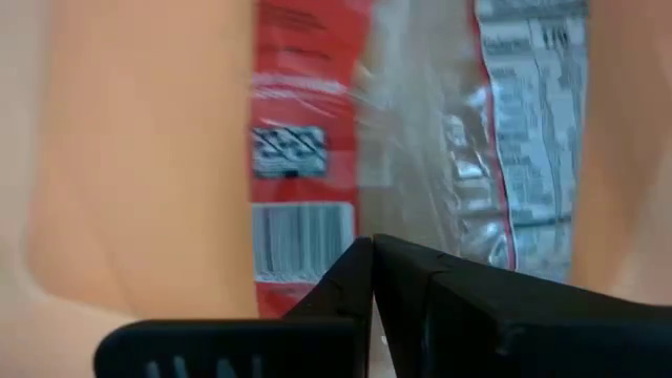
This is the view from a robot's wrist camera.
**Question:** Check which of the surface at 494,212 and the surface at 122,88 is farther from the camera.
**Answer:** The surface at 122,88.

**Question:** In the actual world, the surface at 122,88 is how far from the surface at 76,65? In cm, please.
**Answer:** Around 2.6 cm.

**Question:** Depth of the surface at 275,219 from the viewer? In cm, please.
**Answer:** Around 12.4 cm.

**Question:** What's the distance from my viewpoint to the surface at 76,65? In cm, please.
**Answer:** Around 15.3 cm.

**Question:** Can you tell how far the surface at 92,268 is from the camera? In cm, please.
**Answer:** Around 15.7 cm.

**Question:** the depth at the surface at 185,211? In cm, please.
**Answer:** Around 14.7 cm.

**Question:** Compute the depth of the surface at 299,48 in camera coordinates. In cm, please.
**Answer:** Around 12.4 cm.

